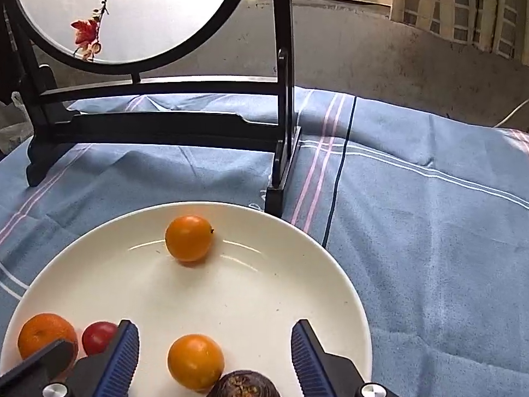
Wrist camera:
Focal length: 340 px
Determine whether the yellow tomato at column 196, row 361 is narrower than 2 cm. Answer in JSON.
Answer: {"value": false}
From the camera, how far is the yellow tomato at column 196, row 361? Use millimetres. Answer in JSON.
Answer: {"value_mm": 188}
